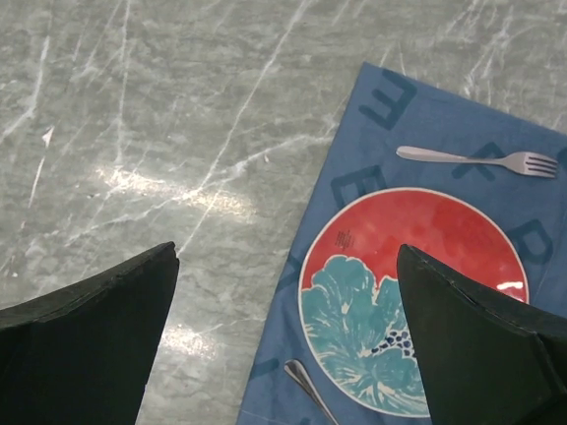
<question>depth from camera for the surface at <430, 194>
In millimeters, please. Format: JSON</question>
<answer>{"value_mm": 376}</answer>
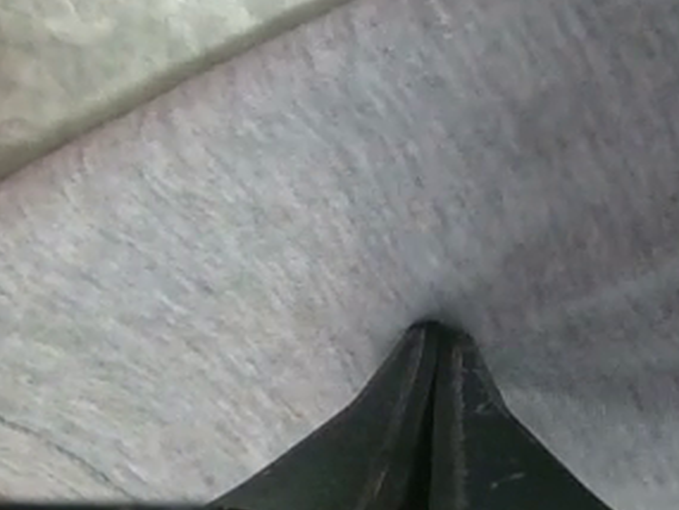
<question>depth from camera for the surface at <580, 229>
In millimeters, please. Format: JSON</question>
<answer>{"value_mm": 128}</answer>
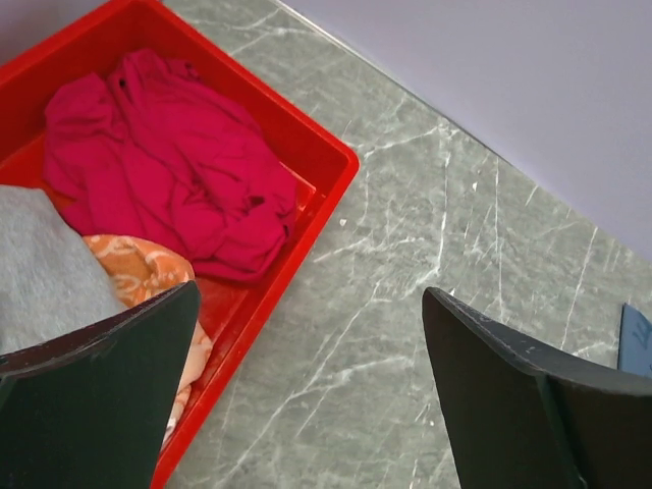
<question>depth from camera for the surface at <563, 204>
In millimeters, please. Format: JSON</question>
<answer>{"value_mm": 703}</answer>
